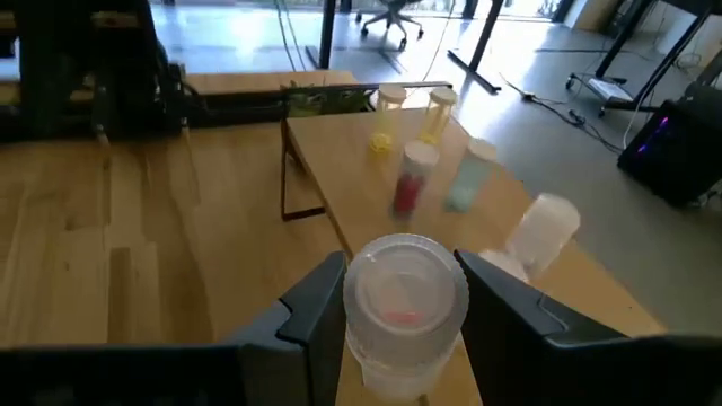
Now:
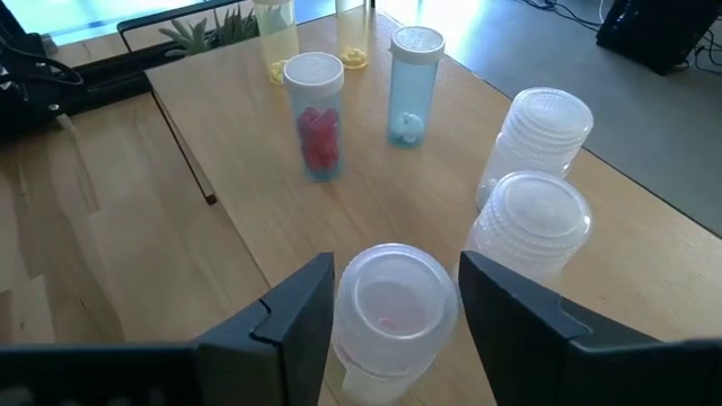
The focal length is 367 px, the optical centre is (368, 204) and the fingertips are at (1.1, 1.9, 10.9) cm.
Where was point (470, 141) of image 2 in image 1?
[500, 219]
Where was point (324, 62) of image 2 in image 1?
[427, 150]
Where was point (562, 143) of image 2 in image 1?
[559, 232]
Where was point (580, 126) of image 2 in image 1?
[572, 225]
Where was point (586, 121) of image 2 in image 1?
[576, 222]
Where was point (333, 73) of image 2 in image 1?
[432, 158]
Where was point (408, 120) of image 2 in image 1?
[463, 195]
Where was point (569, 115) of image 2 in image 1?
[566, 217]
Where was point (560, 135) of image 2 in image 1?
[559, 227]
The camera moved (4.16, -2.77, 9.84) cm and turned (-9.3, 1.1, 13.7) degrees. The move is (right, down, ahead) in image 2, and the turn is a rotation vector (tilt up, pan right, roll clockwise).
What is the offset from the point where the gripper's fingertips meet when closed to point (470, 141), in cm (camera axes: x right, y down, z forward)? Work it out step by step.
Match in image 1: (500, 219)
Lens distortion: small
Without the rotation = (500, 219) rotated by (9.3, -1.1, -13.7) degrees = (487, 129)
Shift in x = 487 - 470 = 17 px
Pixels from centre = 487 - 368 = 119 px
Depth = (focal length × move right - pixels from centre × move ahead) / shift = (367 × 4.16 - 119 × 9.84) / 17 = (1526.72 - 1170.96) / 17 = 355.76 / 17 = 20.9 cm
Right of the camera = (x - centre x) × depth / focal length = (470 - 368) × 20.9 / 367 = 5.8 cm
Down from the camera = (y - centre y) × depth / focal length = (141 - 204) × 20.9 / 367 = -3.6 cm
From the fingertips = (right, down, depth) - fingertips = (5.8, -3.6, 20.9) - (1.1, 1.9, 10.9) = (4.7, -5.5, 10.0) cm
Would closing now pinch that exact spot? no
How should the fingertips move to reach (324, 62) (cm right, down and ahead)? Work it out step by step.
Match in image 1: (427, 150)
Lens distortion: small
Without the rotation = (427, 150) rotated by (9.3, -1.1, -13.7) degrees = (400, 76)
Shift in x = 400 - 324 = 76 px
Pixels from centre = 400 - 368 = 32 px
Depth = (focal length × move right - pixels from centre × move ahead) / shift = (367 × 4.16 - 32 × 9.84) / 76 = (1526.72 - 314.88) / 76 = 1211.84 / 76 = 15.9 cm
Right of the camera = (x - centre x) × depth / focal length = (324 - 368) × 15.9 / 367 = -1.9 cm
Down from the camera = (y - centre y) × depth / focal length = (62 - 204) × 15.9 / 367 = -6.2 cm
From the fingertips = (right, down, depth) - fingertips = (-1.9, -6.2, 15.9) - (1.1, 1.9, 10.9) = (-3.0, -8.1, 5.0) cm
Would closing now pinch that exact spot? no
